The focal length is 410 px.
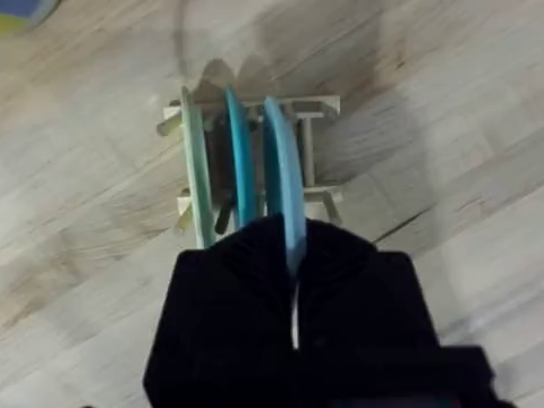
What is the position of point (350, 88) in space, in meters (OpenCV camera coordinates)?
(0.059, -0.086, 0.306)

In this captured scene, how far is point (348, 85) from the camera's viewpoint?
1.002ft

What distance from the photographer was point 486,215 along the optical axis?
1.111ft

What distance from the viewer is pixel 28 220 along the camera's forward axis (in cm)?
33.9

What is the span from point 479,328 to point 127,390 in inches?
13.02

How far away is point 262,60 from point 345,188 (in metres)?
0.117

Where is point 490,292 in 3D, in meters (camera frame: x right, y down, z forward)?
(0.195, 0.079, 0.362)

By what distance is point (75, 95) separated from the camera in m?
0.308

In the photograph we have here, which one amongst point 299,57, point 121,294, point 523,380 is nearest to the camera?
point 299,57

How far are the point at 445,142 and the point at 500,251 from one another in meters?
0.112

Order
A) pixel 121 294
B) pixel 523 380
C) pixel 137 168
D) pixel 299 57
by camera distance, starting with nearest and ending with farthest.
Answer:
1. pixel 299 57
2. pixel 137 168
3. pixel 121 294
4. pixel 523 380

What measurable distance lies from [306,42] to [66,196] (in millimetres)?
220

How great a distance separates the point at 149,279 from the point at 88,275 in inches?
1.95

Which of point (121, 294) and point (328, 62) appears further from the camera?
point (121, 294)

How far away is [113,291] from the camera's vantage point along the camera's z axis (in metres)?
0.360

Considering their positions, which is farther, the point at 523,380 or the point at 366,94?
the point at 523,380

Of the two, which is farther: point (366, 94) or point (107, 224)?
point (107, 224)

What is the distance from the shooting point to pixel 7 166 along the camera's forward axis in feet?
1.066

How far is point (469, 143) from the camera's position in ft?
1.047

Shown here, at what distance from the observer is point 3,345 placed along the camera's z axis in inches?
14.84

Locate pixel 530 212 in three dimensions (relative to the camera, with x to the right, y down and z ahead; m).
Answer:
(0.217, 0.007, 0.338)

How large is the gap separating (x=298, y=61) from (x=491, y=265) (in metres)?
0.239

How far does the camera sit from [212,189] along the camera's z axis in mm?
326
